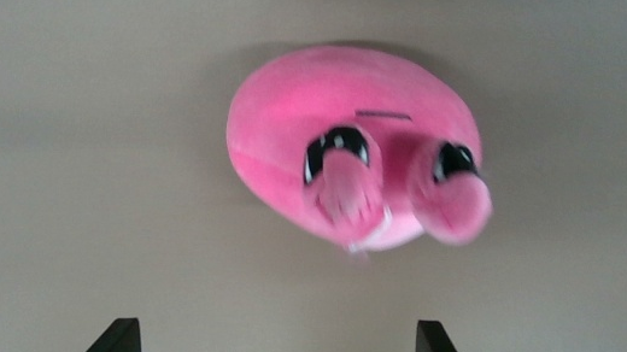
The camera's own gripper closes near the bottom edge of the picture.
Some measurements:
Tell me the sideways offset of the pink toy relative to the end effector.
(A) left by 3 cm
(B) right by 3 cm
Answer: (B) right by 3 cm
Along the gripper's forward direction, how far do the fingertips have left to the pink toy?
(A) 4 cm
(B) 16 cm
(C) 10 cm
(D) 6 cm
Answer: (C) 10 cm
